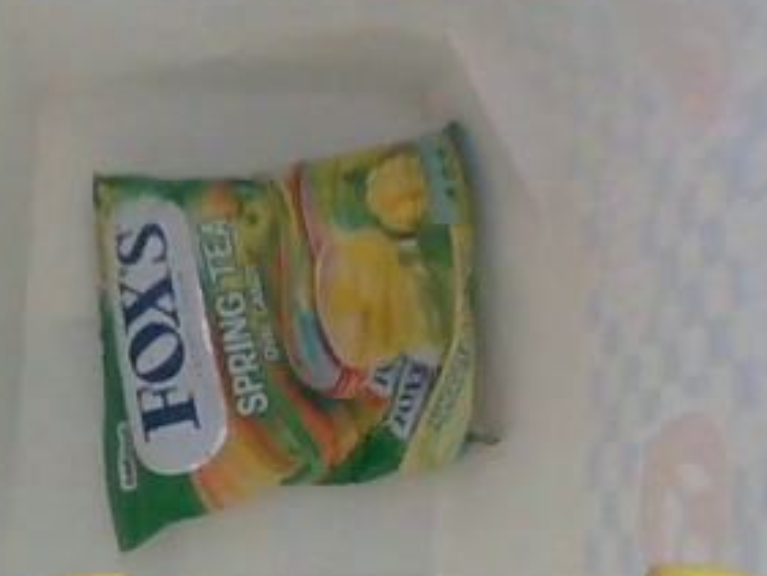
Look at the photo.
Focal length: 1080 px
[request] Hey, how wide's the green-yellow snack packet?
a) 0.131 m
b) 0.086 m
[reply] a
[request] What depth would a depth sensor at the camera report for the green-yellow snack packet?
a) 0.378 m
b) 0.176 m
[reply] a
